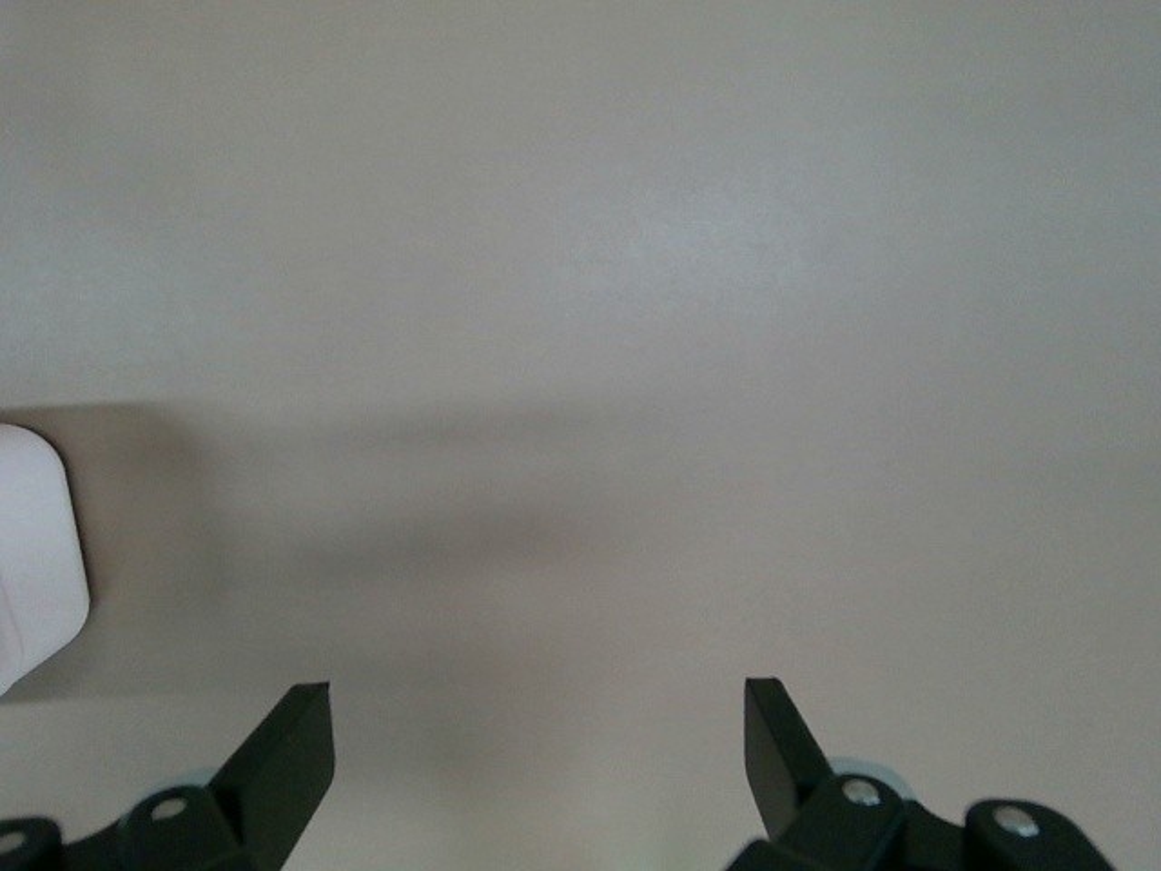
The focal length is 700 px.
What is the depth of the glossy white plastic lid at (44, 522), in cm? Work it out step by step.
Real size ≈ 17.0 cm
Edge pixels: (44, 441), (44, 659)
Size in the image = 659 - 441 = 218 px
Depth = focal length · real size / size in the image = 700 · 17.0 / 218 = 54.6 cm
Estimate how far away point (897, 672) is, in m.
0.602
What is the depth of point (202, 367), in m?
0.567
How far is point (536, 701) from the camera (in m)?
0.612
